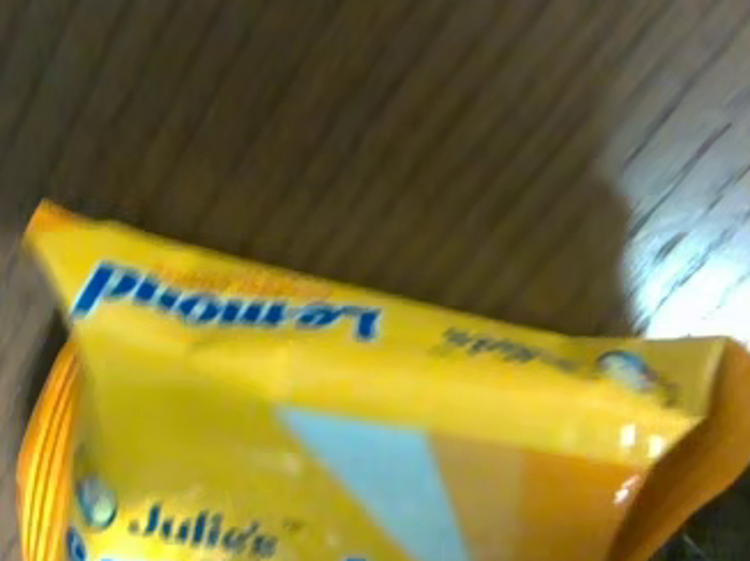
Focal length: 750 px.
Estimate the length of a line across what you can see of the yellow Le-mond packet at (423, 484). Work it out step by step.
True size ≈ 7.5 cm
Edges: (38, 408), (669, 533)
Size in the image = sqrt((669 - 38)^2 + (533 - 408)^2) = 643 px
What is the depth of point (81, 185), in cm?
8.9
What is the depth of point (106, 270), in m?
0.074
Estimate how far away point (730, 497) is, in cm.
7.3
